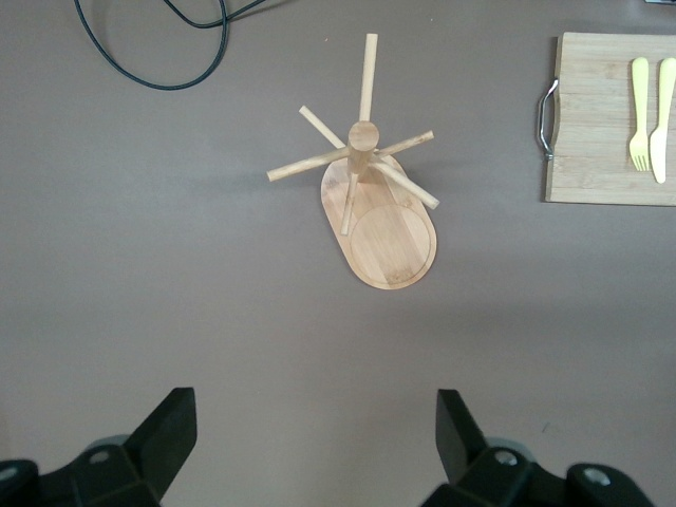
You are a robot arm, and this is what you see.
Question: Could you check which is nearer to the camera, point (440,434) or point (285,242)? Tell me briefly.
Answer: In the depth comparison of point (440,434) and point (285,242), the closer one is point (440,434).

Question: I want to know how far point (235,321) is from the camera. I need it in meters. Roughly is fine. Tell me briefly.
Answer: The z-distance from the camera to point (235,321) is 0.63 m.

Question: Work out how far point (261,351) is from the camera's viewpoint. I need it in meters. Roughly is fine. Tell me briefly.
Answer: Measured from the camera, point (261,351) is 0.64 m away.

